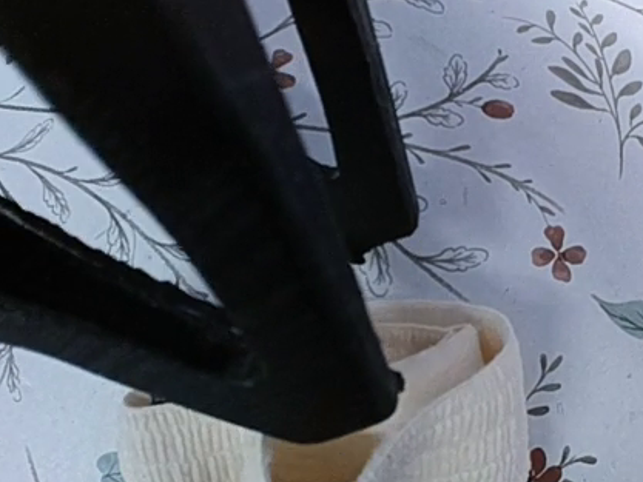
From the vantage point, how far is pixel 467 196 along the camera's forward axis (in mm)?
116

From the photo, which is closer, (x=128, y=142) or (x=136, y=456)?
(x=128, y=142)

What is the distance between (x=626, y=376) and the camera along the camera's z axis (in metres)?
0.100

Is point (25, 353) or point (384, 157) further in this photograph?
point (25, 353)

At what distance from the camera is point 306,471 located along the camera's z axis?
0.249ft

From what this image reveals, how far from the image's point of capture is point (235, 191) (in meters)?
0.036

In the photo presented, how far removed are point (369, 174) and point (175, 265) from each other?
55 millimetres

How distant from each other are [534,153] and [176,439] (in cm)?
9.9

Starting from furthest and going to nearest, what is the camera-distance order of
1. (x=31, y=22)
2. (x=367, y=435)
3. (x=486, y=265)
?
(x=486, y=265) > (x=367, y=435) > (x=31, y=22)

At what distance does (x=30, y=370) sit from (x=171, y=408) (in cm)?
6.2

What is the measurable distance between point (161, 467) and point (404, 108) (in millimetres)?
95

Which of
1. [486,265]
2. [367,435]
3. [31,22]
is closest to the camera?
[31,22]

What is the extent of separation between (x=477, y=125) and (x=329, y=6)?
6.2 centimetres

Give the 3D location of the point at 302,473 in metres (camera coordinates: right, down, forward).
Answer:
(-0.003, 0.036, 0.076)

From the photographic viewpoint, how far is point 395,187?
0.084m

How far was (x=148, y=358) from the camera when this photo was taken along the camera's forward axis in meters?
0.052

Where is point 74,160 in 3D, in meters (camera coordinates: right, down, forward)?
(-0.065, -0.022, 0.128)

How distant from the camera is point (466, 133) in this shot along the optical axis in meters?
0.120

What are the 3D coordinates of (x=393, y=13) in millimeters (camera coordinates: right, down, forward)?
(19, -62, 133)

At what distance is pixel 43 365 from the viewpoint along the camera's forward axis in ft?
0.370

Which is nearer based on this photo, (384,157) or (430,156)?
(384,157)

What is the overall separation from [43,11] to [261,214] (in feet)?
0.067

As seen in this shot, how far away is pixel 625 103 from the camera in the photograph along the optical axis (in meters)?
0.120
